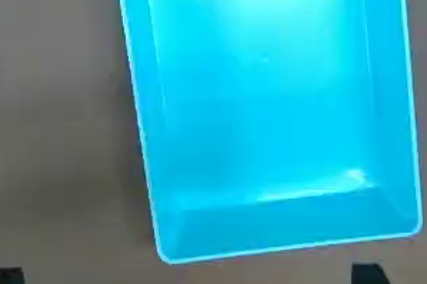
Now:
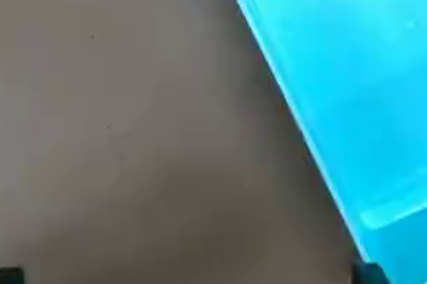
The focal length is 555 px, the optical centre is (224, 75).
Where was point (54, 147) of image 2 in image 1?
out of view
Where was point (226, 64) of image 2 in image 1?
[107, 42]
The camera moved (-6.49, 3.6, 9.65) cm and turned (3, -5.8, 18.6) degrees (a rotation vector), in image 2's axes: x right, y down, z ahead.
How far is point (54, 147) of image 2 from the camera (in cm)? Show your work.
Match in image 1: out of view, so can't triangulate
Depth by eye ≈ 50.4 cm
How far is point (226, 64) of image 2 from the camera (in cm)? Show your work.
Match in image 1: (107, 42)
Lens distortion: small
With the camera's turn undone = (107, 42) rotated by (-3, 5.8, -18.6) degrees = (164, 100)
Disparity in x = 164 - 226 = -62 px
Pixels from centre = 164 - 224 = -60 px
Depth = (focal length * move right - pixels from centre * move ahead) / disparity = (555 * (-6.49) - (-60) * 9.65) / (-62) = (-3601.95 - (-579)) / (-62) = -3022.95 / (-62) = 48.8 cm
